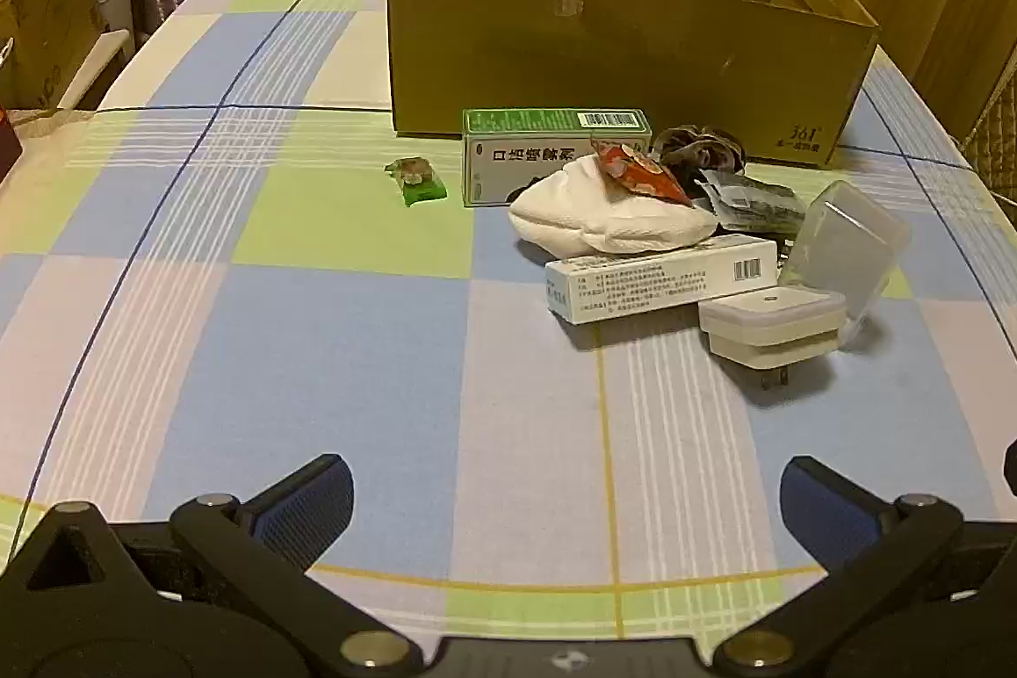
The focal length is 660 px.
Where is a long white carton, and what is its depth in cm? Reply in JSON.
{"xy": [656, 276], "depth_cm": 33.9}
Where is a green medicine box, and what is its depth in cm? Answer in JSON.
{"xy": [555, 157], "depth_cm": 39.6}
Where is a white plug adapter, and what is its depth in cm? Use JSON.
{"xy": [770, 324], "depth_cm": 30.1}
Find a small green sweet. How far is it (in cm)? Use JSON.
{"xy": [418, 179], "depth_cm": 40.7}
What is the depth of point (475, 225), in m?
0.401
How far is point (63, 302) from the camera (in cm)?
31.6
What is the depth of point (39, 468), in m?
0.247
